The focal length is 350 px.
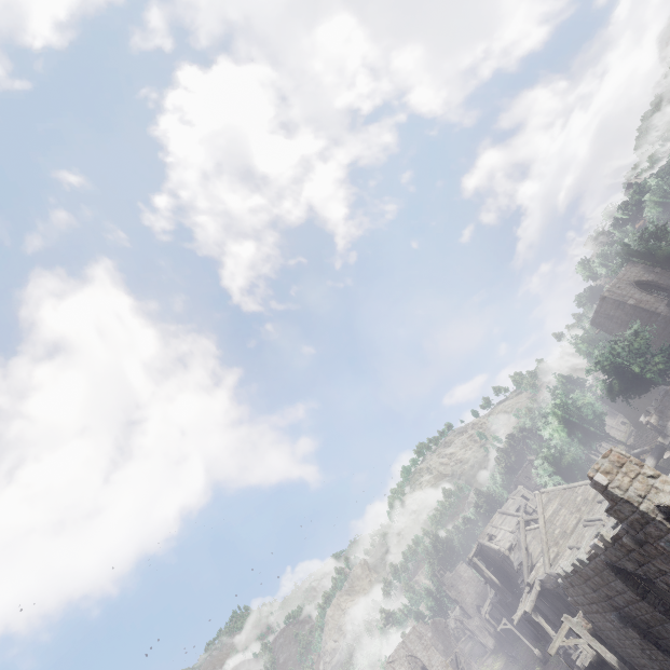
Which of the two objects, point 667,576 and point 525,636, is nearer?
point 667,576

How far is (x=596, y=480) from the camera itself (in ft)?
31.1

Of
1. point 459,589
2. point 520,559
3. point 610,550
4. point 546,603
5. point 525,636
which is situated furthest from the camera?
point 459,589

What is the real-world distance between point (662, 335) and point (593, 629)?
2600 centimetres

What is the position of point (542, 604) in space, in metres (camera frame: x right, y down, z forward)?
(18.45, 24.02, 30.43)

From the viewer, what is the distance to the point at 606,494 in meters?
9.51

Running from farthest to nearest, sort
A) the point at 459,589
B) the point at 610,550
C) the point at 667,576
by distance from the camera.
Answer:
the point at 459,589 → the point at 610,550 → the point at 667,576

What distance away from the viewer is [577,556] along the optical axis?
526 inches

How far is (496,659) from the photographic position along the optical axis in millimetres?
52539

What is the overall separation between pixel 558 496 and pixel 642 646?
12852mm

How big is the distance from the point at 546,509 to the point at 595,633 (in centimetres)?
893

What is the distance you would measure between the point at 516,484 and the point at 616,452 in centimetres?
6492

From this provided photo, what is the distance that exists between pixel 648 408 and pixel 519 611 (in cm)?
1811

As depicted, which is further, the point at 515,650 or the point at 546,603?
the point at 515,650

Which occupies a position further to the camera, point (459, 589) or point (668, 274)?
point (459, 589)

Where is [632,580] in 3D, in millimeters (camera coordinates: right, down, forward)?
(10518, 8694, 12095)

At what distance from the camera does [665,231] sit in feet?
116

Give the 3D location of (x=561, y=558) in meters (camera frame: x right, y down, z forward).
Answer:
(15.42, 15.20, 23.29)

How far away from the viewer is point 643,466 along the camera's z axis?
9.47m

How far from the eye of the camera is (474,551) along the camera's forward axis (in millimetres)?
43085

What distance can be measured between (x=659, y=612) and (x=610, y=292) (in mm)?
29108

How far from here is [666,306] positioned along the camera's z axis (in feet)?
99.6

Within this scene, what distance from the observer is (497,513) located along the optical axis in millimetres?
44929
